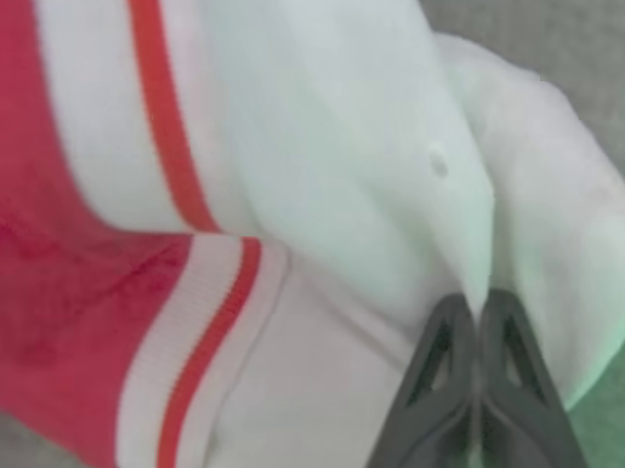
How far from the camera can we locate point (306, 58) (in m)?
0.109

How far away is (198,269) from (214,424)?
0.029 metres

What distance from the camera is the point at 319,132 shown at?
11.0 cm

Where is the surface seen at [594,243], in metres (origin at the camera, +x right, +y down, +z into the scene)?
(0.048, 0.002, 0.097)

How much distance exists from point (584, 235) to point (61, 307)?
0.100 metres

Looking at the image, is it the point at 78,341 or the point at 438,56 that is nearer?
the point at 438,56

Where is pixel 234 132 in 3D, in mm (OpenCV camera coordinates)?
(-13, -18, 114)

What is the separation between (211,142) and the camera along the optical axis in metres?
0.115

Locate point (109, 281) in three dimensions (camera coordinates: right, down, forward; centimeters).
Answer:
(-3.8, 0.9, 12.9)

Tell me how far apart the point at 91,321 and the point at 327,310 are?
4.7 cm

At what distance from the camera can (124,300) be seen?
0.129 m

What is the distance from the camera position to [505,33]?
0.116 m

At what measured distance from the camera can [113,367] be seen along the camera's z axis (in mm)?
127

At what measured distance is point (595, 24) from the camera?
11.2 centimetres

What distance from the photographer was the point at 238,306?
4.81 inches

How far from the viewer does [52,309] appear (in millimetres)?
131

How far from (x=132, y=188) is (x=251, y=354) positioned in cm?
3.7

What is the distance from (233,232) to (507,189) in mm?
52

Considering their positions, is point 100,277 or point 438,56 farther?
point 100,277
